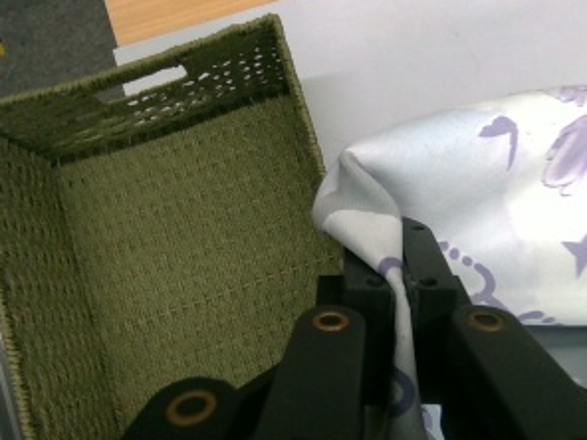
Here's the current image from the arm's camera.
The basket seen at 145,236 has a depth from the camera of 44 centimetres.
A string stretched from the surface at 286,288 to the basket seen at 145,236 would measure 15 centimetres.
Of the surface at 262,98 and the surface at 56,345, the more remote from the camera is the surface at 262,98.
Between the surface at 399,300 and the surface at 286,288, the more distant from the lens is the surface at 286,288.
